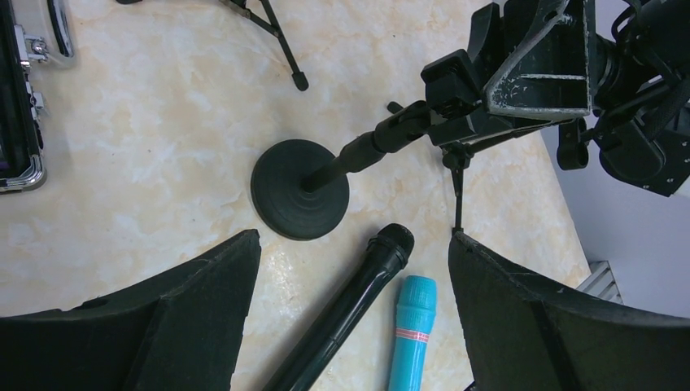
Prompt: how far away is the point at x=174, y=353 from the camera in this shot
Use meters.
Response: 0.080

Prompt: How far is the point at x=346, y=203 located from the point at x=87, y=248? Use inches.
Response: 9.5

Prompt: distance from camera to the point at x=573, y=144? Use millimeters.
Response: 364

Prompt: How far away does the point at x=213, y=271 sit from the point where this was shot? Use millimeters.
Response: 102

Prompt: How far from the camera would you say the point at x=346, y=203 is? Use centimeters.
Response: 40.0

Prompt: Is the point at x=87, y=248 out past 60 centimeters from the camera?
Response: no

